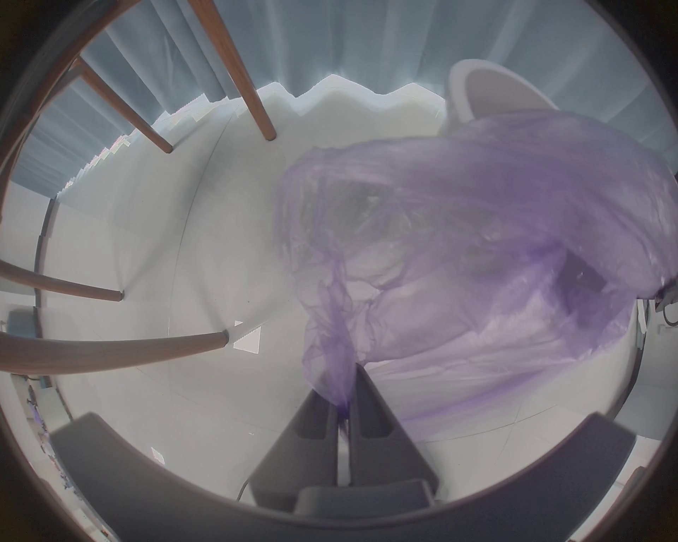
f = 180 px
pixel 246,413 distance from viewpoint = 25.7cm
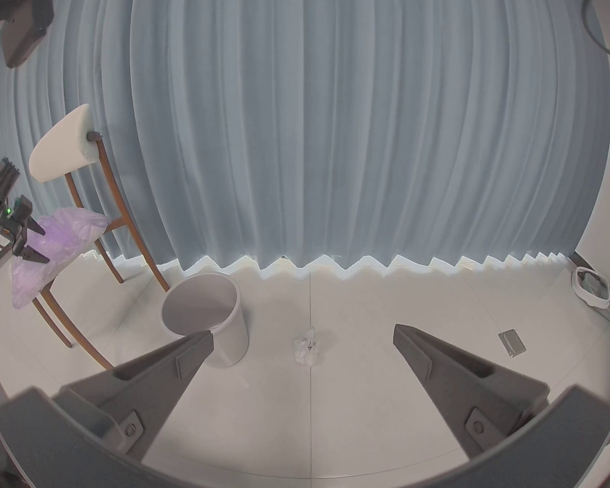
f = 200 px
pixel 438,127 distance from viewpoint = 51.8cm
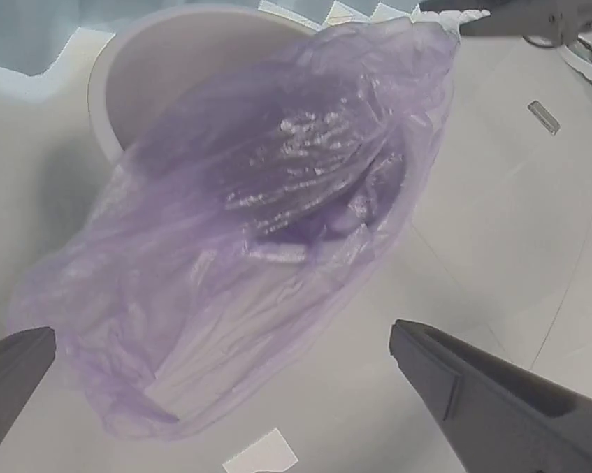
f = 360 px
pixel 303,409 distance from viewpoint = 38.2cm
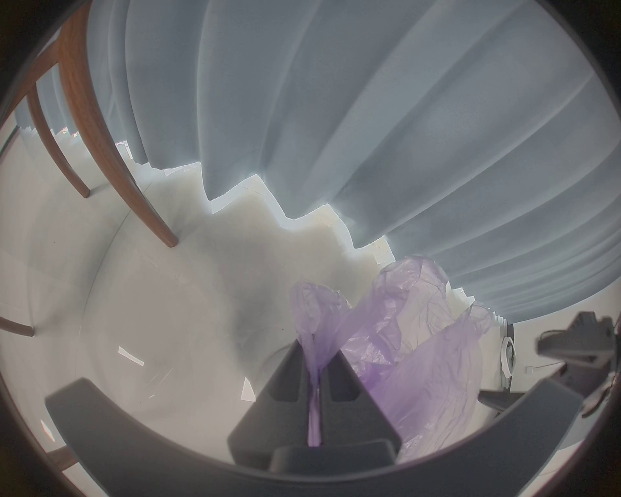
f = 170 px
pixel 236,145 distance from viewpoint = 26.3cm
